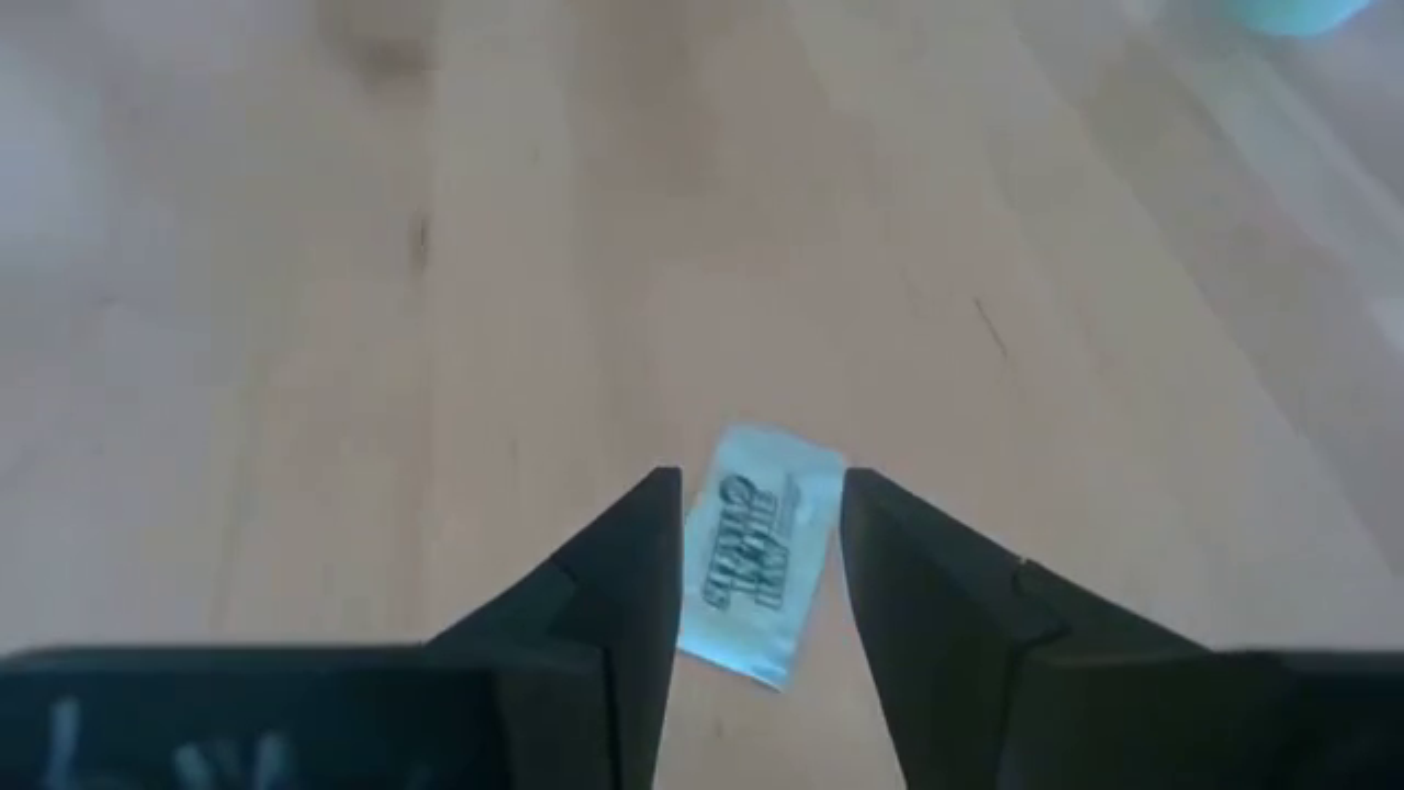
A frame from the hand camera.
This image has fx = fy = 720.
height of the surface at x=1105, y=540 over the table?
roughly 0.000 metres
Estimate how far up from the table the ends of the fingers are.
roughly 0.065 metres
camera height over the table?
roughly 0.166 metres
